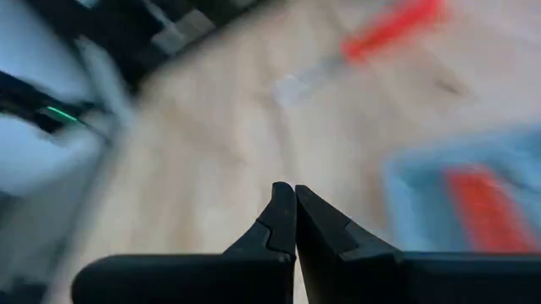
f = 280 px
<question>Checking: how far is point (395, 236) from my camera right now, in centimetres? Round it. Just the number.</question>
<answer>16</answer>
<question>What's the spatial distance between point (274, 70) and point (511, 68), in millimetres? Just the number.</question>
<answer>227</answer>
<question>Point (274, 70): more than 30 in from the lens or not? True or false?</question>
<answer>False.</answer>
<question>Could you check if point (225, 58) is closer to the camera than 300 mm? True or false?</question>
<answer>False.</answer>
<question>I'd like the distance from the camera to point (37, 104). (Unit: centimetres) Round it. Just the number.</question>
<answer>55</answer>
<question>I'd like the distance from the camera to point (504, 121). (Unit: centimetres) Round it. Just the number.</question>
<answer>17</answer>
